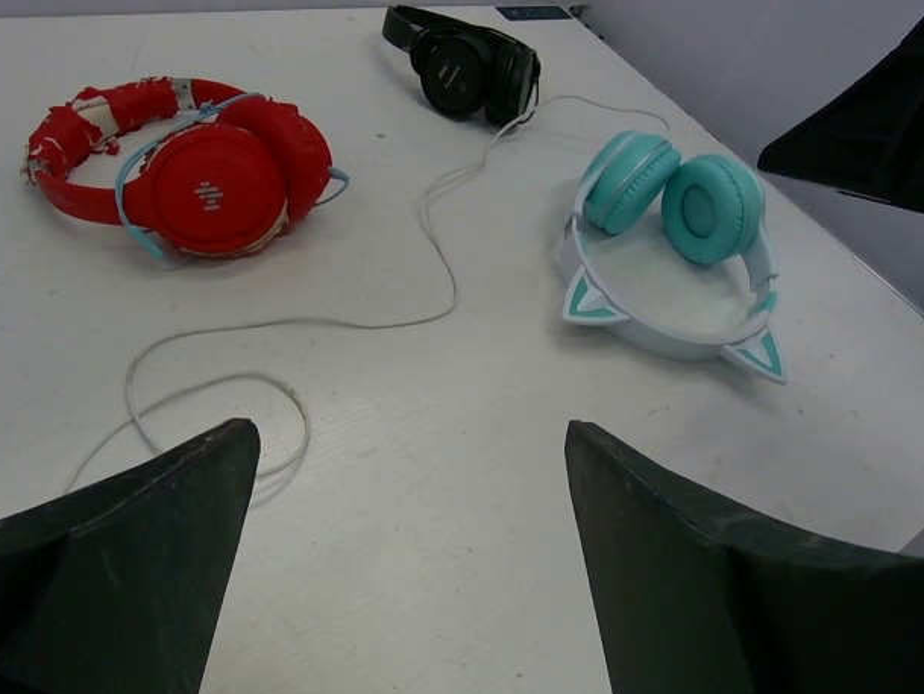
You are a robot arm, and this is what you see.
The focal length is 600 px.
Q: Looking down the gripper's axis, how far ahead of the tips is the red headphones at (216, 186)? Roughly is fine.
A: Something like 23 centimeters.
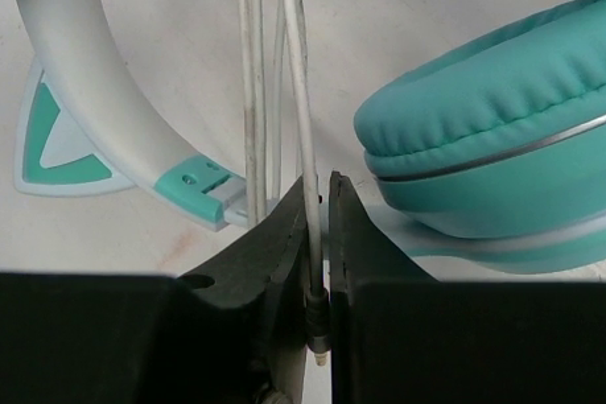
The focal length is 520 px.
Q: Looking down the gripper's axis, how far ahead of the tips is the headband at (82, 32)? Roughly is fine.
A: Something like 4 centimeters.
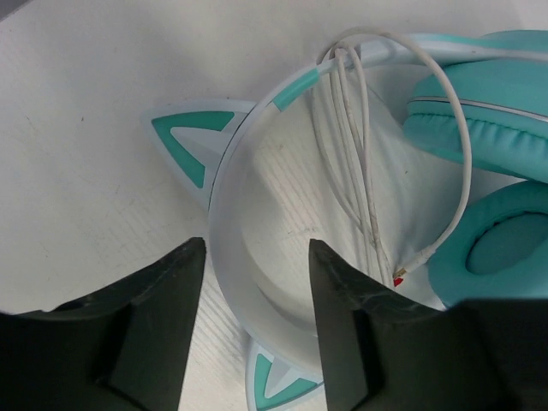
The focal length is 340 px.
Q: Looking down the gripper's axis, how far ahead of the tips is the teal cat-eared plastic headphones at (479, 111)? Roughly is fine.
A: Something like 3 centimeters.
